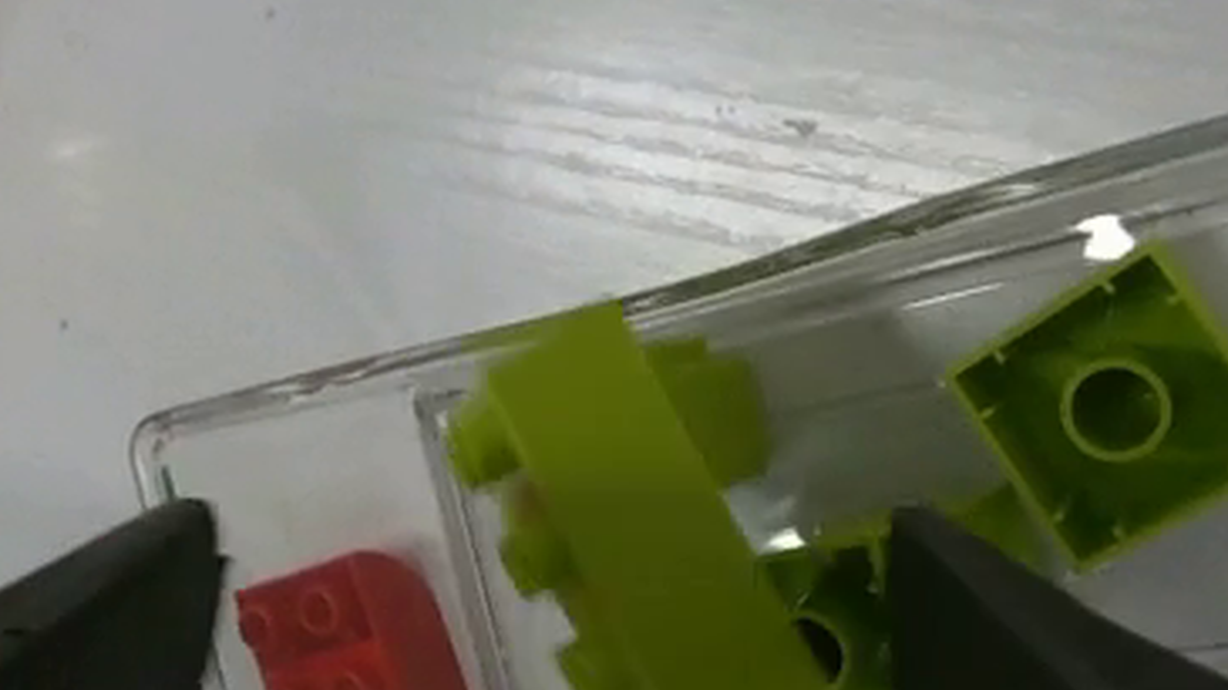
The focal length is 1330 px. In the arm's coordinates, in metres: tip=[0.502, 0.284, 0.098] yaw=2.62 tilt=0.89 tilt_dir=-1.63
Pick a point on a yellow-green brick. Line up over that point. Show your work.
Yellow-green brick: pixel (654, 560)
Where the gripper would land: (669, 486)
Offset right in the picture ~ -0.001 m
Offset up in the picture ~ -0.010 m
Picture right, in the arm's axes = (cos(yaw), sin(yaw)) = (cos(2.62), sin(2.62)) = (-0.867, 0.498)
Picture up, in the arm's axes = (-sin(yaw), cos(yaw)) = (-0.498, -0.867)
Move = offset right * picture right + offset up * picture up = -0.001 * (-0.867, 0.498) + (-0.010) * (-0.498, -0.867) = (0.006, 0.008) m
Goal = tip + move = (0.502, 0.284) + (0.006, 0.008) = (0.508, 0.292) m
Distance to move = sqrt(0.006**2 + 0.008**2) = 0.010 m
Lined up before the move (within 0.02 m)? 0.010 < 0.02, so yes
